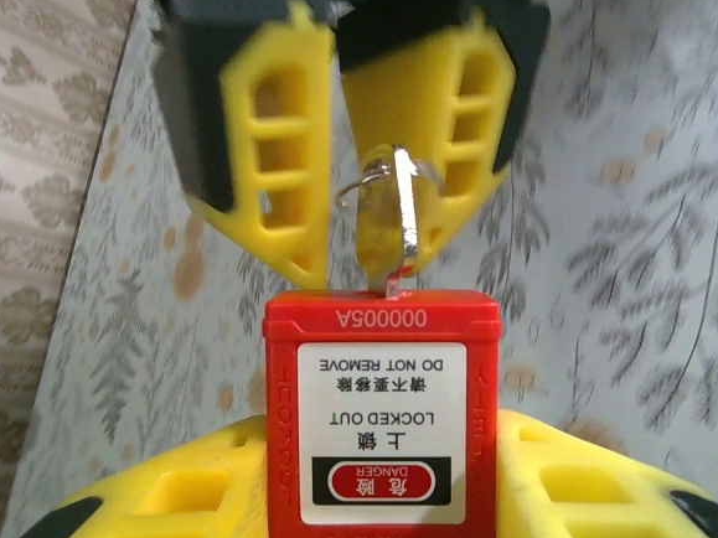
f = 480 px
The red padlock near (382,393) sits 76mm from the camera.
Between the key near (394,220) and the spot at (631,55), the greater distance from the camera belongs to the spot at (631,55).
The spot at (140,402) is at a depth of 408mm.
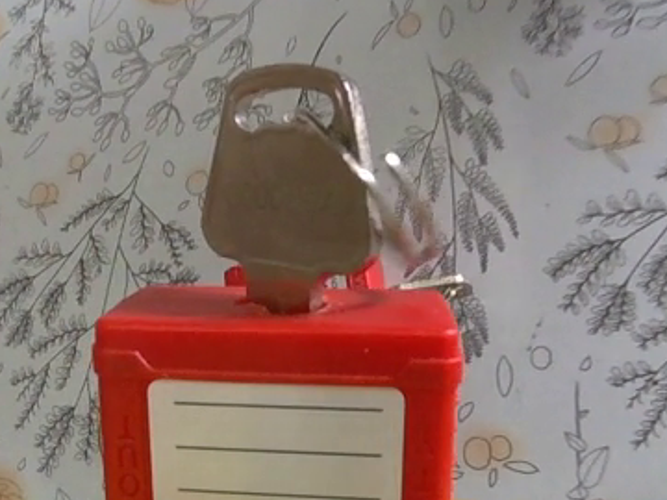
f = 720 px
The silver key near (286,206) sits 78mm from the camera.
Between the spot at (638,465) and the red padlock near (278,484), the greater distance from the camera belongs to the spot at (638,465).
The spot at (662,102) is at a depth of 218mm.
